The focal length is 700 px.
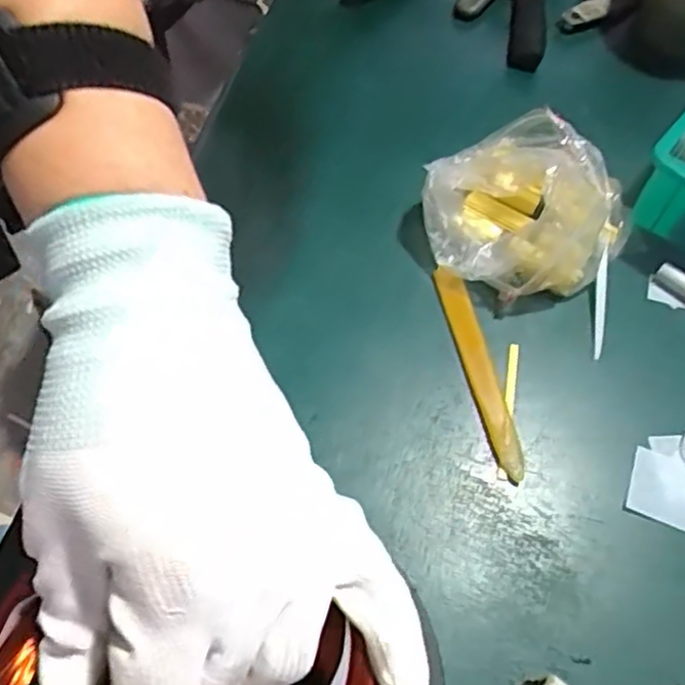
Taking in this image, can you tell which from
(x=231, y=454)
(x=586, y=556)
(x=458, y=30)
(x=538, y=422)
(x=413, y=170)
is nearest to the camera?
(x=231, y=454)

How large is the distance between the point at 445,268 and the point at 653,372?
158mm

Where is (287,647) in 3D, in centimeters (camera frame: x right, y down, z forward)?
(-1.6, 8.9, 20.4)

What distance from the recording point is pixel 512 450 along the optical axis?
443 millimetres

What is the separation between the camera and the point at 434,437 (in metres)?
0.450

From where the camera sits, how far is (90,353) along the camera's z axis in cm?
19.4

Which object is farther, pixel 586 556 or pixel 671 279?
pixel 671 279

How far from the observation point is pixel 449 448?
0.447 meters

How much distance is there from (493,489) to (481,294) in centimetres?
13.9

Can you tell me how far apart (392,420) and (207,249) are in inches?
10.21

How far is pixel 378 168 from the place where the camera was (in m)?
0.551

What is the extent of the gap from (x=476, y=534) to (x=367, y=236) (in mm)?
231

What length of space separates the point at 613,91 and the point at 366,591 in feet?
1.704

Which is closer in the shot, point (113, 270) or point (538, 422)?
point (113, 270)

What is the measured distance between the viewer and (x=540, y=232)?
47.8 centimetres

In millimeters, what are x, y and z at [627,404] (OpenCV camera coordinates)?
(188, 41, 462)

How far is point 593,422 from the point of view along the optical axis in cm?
45.6

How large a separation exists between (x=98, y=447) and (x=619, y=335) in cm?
39.7

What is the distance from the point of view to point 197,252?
0.216m

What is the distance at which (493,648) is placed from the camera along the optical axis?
0.393 meters

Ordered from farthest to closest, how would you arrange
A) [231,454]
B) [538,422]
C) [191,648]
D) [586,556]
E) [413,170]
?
1. [413,170]
2. [538,422]
3. [586,556]
4. [231,454]
5. [191,648]

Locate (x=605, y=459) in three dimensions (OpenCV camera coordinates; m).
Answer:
(0.167, 0.075, 0.443)

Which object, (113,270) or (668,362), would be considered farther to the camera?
(668,362)
